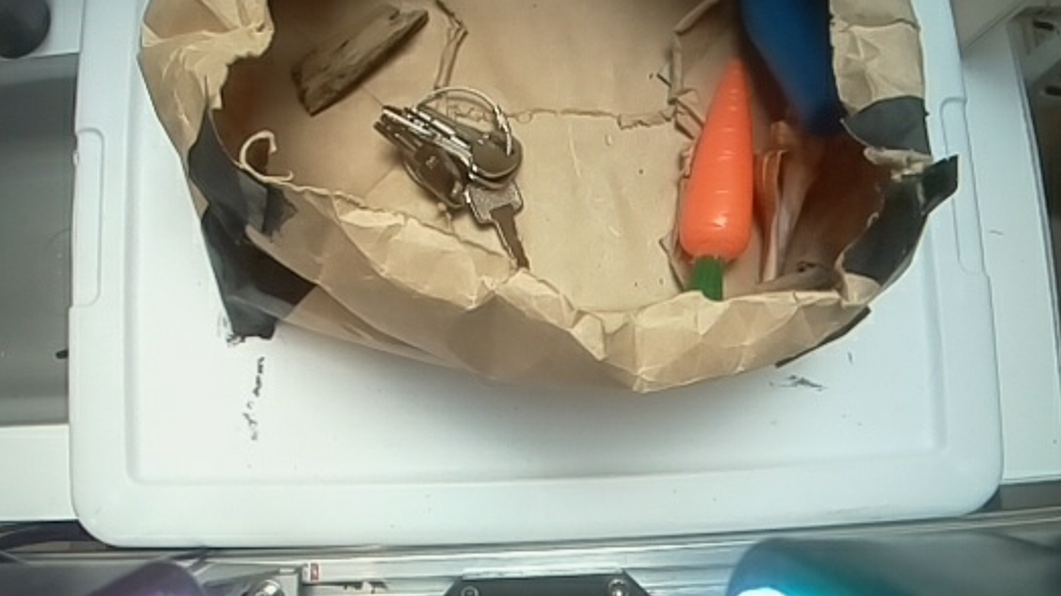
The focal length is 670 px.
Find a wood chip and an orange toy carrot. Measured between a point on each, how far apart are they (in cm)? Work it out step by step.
Wood chip: at (360, 57), depth ≈ 30.0 cm
Orange toy carrot: at (723, 177), depth ≈ 27.4 cm
Difference in the image plane ≈ 16.6 cm
Depth difference = 30.0 - 27.4 = 2.6 cm
Distance = √(difference in the image plane² + depth difference²) = √(16.6² + 2.6²) = 16.8 cm
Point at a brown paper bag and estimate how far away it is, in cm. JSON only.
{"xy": [445, 288], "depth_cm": 18.7}
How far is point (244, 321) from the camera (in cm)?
29.3
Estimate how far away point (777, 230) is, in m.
0.279
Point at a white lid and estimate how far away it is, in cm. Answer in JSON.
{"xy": [548, 459], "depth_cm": 28.7}
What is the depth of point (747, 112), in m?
0.282
